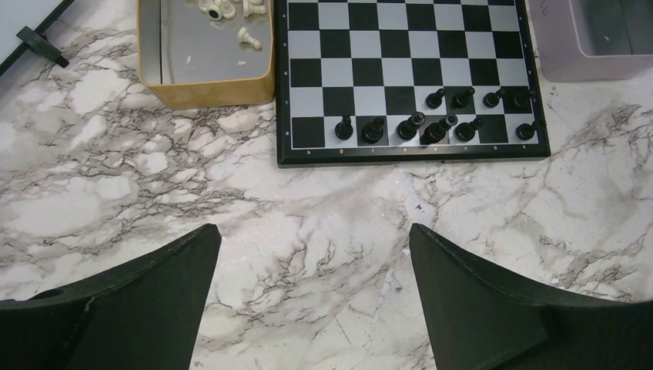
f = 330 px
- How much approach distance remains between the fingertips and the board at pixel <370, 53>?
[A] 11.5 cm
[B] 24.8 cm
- B
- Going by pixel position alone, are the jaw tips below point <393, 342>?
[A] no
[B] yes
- A
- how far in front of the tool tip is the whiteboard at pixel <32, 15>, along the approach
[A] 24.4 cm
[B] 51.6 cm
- A
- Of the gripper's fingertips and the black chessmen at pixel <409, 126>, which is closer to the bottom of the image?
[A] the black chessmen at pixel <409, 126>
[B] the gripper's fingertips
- B
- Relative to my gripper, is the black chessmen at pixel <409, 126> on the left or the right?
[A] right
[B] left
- A
